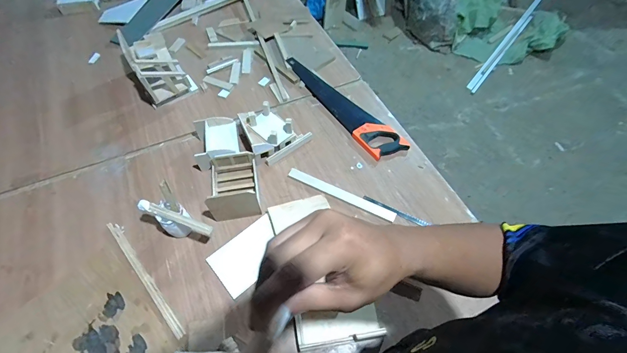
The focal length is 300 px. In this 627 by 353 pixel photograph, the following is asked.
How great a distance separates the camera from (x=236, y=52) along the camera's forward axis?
1.119m

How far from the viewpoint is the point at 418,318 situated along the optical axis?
66.0 cm

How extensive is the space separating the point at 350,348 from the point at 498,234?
43.4cm

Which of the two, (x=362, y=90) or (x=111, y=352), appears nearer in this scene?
(x=111, y=352)

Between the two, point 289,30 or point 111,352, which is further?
point 289,30

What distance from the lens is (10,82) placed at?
3.352 ft

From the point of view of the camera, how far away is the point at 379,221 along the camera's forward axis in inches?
31.78

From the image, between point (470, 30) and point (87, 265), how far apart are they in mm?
2742

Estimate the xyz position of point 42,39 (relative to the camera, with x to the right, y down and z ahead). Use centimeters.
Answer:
(-103.0, -51.9, 114.9)

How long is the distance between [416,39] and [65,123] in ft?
7.461

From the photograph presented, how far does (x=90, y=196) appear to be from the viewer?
81.4cm

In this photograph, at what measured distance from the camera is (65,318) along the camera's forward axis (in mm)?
661

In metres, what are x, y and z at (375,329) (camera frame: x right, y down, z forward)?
(0.136, 0.339, 0.669)

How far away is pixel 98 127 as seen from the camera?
0.926 m

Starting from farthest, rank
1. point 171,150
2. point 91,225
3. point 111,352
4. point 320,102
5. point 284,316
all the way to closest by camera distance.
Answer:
1. point 320,102
2. point 171,150
3. point 91,225
4. point 111,352
5. point 284,316

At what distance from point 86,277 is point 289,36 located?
1.000 metres

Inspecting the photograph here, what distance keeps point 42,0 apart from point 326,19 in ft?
5.550

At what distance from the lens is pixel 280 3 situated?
4.229 ft

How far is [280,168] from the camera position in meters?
0.882

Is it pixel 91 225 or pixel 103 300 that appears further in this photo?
pixel 91 225

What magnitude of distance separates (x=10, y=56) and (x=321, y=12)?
1868 mm

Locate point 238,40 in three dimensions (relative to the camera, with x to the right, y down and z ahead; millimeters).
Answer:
(-286, -520, 1160)

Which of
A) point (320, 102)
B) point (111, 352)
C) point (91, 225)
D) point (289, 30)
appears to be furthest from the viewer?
point (289, 30)
